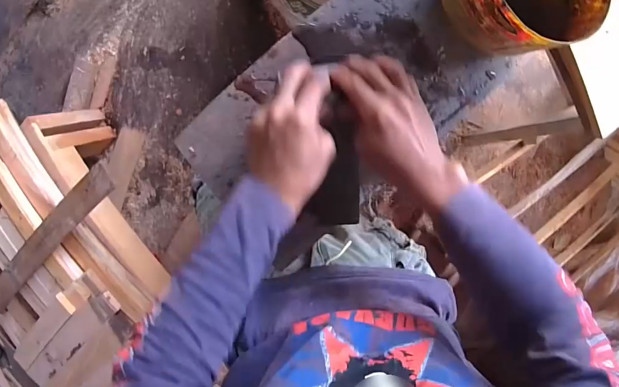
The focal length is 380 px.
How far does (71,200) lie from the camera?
0.727 meters

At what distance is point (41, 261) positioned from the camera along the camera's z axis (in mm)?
756

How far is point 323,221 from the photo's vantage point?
0.457 m

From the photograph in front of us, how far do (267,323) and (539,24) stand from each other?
515mm

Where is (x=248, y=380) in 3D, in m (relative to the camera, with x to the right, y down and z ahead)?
(-0.072, 0.205, 0.378)

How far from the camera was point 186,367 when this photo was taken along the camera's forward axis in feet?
1.006

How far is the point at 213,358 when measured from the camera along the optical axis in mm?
333

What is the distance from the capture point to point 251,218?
1.146ft

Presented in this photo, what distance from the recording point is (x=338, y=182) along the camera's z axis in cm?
43.9

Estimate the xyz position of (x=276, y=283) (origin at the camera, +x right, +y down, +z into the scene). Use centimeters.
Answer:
(-4.6, 12.4, 51.3)

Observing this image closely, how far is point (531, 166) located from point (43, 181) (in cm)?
167.3

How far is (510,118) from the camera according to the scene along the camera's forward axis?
1.285 metres

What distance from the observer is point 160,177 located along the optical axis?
132.0 cm

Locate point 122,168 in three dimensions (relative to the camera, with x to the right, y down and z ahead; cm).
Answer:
(-69.0, -8.8, 127.7)

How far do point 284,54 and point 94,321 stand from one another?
65.9 centimetres

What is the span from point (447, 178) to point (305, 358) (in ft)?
0.711
